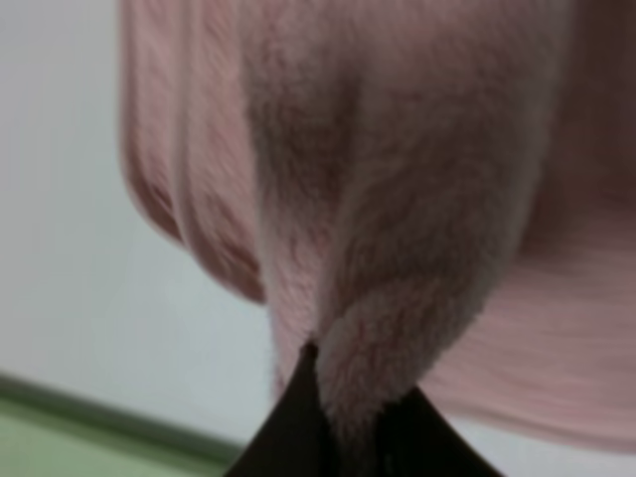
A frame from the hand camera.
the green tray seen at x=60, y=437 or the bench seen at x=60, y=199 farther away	The green tray
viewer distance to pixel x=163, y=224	8 in
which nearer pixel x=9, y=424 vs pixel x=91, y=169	Pixel x=91, y=169
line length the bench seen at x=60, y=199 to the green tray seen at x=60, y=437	5 in
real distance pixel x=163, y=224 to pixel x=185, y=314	2 in
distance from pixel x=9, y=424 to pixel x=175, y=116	8 in
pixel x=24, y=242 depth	9 in
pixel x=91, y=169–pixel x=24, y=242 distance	2 in
